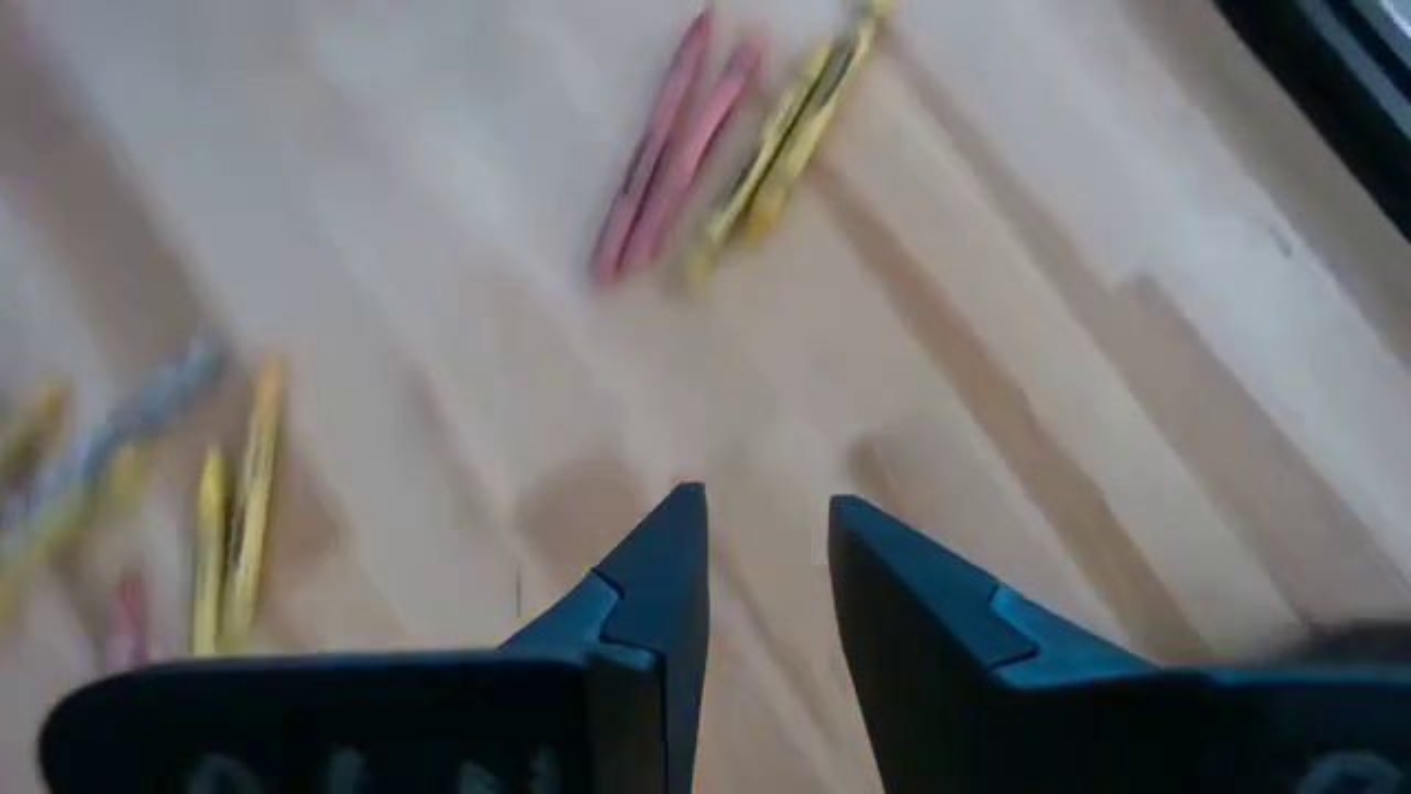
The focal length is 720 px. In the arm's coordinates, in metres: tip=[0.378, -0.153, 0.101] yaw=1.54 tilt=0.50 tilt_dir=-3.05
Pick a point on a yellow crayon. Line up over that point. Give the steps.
Yellow crayon: at (261, 442)
Going straight down, the gripper lands at: (778, 506)
Error right in the image ≈ -0.160 m
Error up in the image ≈ 0.019 m
Image right, in the arm's axes = (cos(yaw), sin(yaw)) = (cos(1.54), sin(1.54)) = (0.031, 1.000)
Image up, in the arm's axes = (-sin(yaw), cos(yaw)) = (-1.000, 0.031)
Move = error right × image right + error up × image up = -0.160 × (0.031, 1.000) + 0.019 × (-1.000, 0.031) = (-0.024, -0.159) m
New position = tip + move = (0.378, -0.153) + (-0.024, -0.159) = (0.354, -0.312) m
Length of the move = √((-0.024)² + (-0.159)²) = 0.161 m
Lined up to begin with (within 0.02 m)? 0.161 ≥ 0.02, so no
